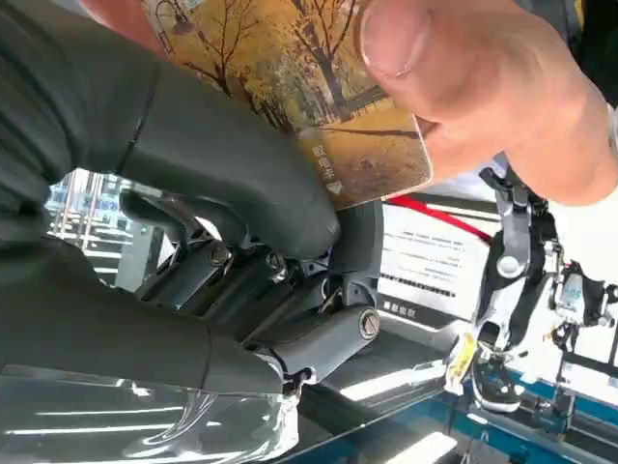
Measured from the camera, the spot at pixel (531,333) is 5 feet away.
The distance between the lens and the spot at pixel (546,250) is 5 feet.
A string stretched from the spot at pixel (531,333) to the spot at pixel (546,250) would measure 1 foot.
